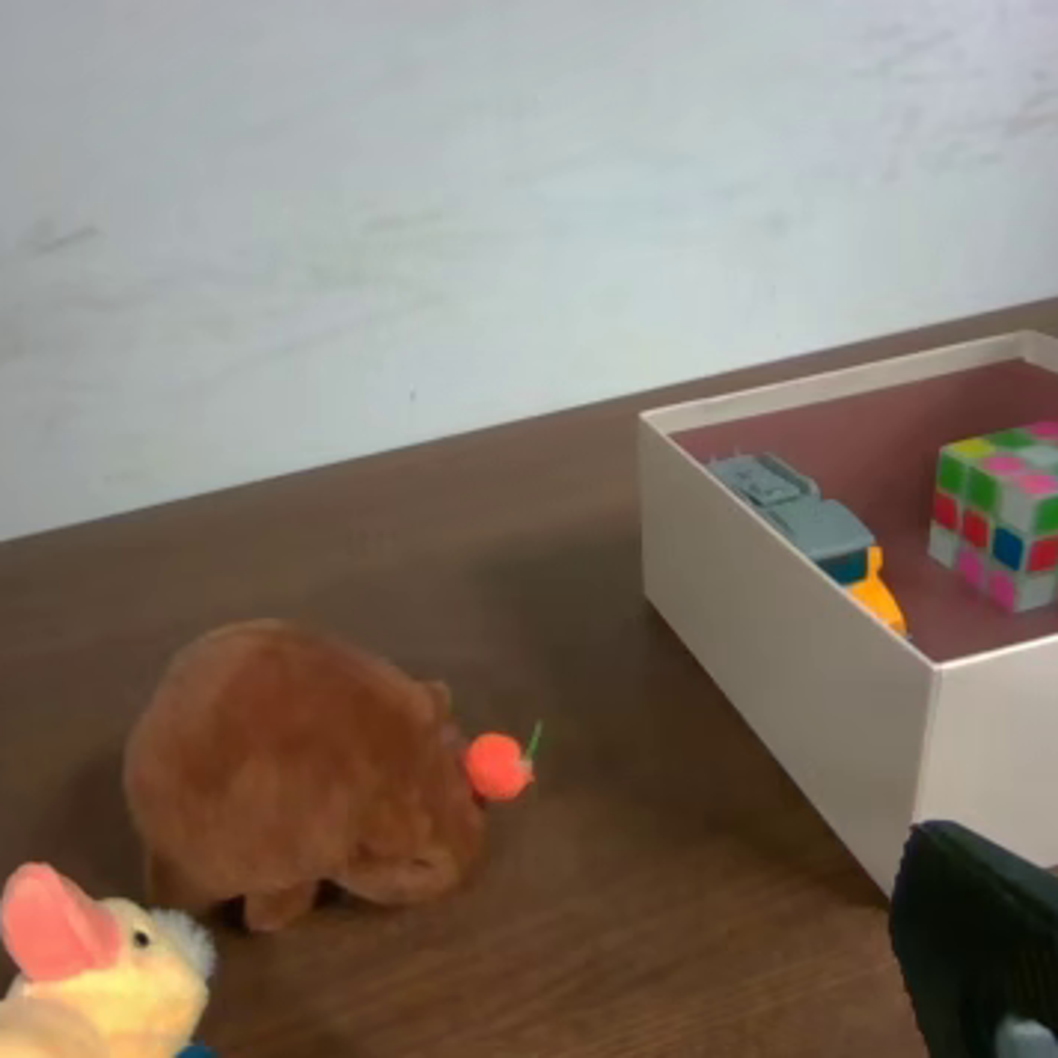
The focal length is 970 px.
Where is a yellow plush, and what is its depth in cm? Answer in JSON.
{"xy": [102, 1008], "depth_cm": 24.0}
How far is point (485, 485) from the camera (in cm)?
57.3
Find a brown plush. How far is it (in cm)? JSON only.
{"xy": [295, 747], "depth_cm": 28.3}
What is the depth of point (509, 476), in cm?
58.1
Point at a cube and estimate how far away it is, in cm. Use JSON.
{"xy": [1041, 491], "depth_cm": 37.8}
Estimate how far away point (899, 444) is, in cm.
43.8
